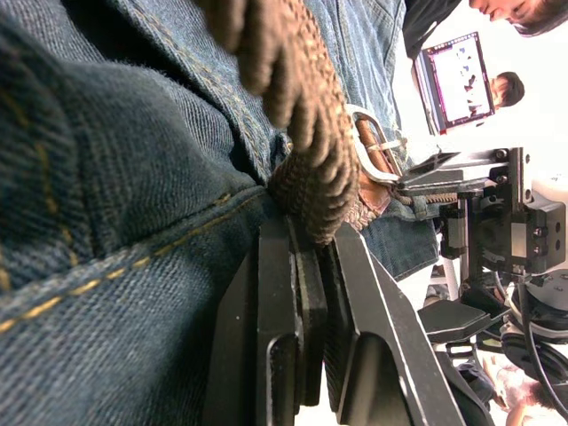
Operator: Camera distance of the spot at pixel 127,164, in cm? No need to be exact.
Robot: The depth is 6 cm.
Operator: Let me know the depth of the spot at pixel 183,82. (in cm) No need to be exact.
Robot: Its depth is about 10 cm.
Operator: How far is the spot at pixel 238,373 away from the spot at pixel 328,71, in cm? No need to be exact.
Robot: It comes to 5 cm.
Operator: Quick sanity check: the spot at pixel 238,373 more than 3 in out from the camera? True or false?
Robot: false
